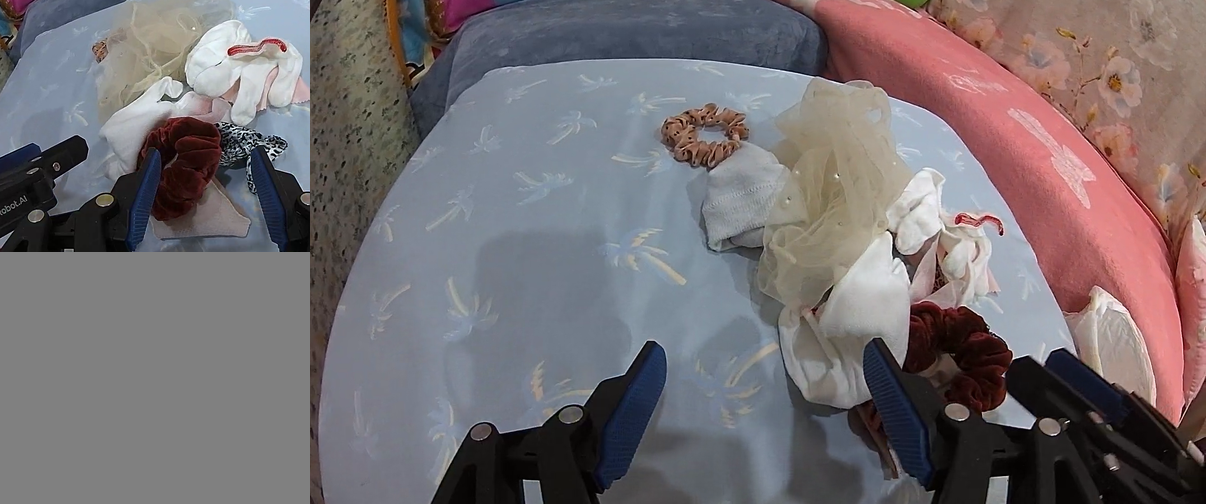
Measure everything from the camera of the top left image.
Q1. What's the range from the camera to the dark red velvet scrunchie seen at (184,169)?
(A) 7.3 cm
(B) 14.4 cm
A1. B

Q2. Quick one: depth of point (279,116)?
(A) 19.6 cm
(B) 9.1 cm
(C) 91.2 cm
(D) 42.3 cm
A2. A

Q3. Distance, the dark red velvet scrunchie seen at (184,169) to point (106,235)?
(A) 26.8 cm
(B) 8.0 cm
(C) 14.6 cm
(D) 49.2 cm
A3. B

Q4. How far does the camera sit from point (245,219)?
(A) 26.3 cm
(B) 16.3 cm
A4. B

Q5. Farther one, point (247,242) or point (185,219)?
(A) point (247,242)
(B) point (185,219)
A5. B

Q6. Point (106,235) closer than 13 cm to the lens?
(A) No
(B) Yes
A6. B

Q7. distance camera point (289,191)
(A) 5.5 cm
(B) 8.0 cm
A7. B

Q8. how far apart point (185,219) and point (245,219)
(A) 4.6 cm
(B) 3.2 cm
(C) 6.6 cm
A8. A

